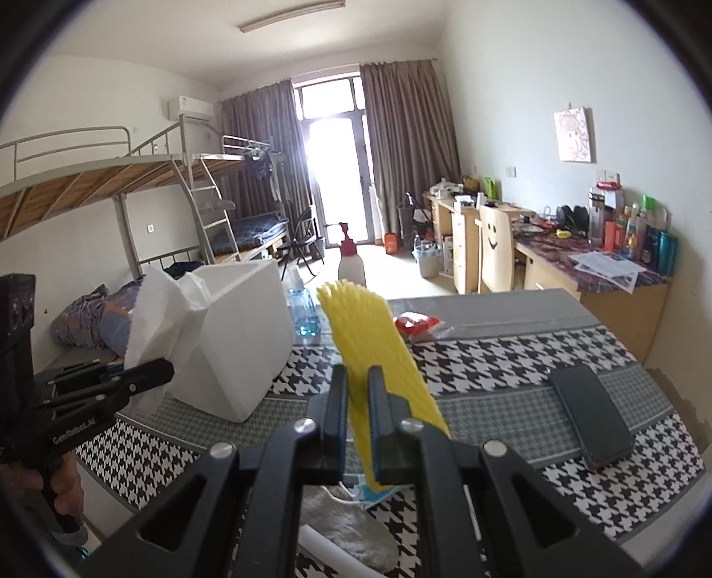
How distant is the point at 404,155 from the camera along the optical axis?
3.291m

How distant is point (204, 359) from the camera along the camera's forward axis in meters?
0.258

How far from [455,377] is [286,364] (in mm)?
259

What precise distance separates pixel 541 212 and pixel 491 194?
2.748 ft

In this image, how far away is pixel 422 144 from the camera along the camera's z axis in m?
3.203

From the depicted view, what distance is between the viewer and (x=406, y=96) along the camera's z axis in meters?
2.909

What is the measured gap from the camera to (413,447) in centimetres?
6.8

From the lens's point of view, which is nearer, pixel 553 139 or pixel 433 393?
pixel 433 393

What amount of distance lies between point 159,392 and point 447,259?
2625 millimetres

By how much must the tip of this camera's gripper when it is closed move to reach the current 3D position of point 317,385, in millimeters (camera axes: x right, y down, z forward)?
(-57, 80, 241)

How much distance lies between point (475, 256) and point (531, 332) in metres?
1.523

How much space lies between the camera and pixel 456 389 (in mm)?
322

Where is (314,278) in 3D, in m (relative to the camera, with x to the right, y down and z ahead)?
(-0.471, -0.271, 3.022)

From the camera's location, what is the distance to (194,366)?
274 mm

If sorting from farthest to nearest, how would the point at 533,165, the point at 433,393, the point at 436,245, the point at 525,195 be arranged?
the point at 436,245, the point at 525,195, the point at 533,165, the point at 433,393

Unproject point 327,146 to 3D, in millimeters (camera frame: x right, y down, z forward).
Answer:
(-430, -2257, 3477)

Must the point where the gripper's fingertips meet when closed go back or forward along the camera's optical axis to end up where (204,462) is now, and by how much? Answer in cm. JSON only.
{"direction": "back", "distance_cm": 7.6}

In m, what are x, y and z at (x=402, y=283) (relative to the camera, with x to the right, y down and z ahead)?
(0.431, -0.181, 2.590)

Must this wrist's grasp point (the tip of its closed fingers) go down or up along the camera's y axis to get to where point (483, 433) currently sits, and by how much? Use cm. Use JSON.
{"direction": "down", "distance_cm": 10.7}

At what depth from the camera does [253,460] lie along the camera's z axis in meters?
0.062

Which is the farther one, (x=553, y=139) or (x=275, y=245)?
(x=275, y=245)

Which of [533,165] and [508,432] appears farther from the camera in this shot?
[533,165]

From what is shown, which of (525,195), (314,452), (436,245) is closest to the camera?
(314,452)

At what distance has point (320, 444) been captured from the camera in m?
0.071

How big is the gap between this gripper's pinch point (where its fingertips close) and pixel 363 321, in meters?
0.031

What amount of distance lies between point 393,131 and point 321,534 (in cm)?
394.6
